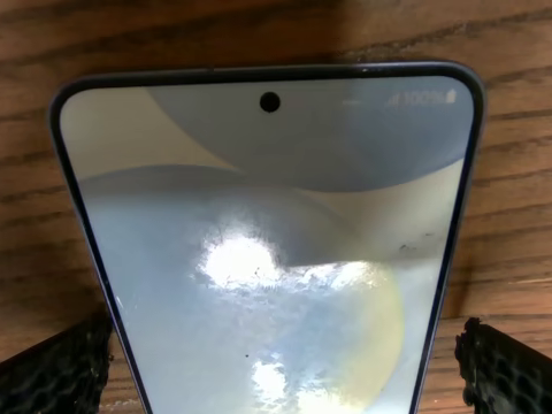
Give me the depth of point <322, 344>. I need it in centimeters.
Roughly 9.2 centimeters
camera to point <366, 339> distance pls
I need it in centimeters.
Roughly 9.1 centimeters
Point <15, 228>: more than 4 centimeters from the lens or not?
Yes
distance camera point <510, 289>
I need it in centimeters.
Roughly 9.6 centimeters
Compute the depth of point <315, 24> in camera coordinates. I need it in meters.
Roughly 0.065 meters
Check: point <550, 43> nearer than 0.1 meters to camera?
Yes
